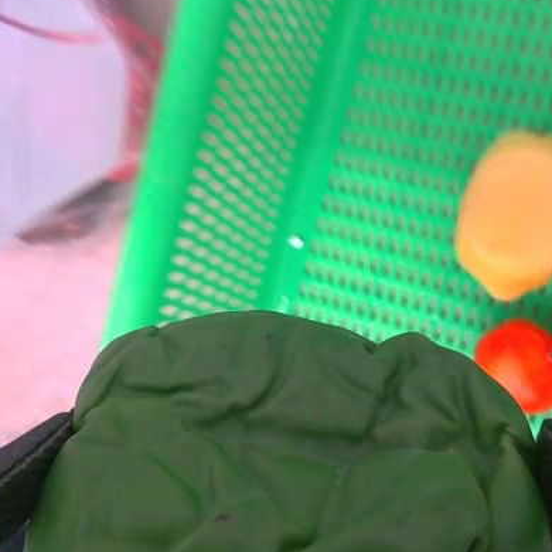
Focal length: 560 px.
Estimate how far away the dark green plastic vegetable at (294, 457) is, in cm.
8.8
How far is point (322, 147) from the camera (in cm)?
28.5
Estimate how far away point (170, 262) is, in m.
0.225
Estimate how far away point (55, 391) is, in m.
0.352
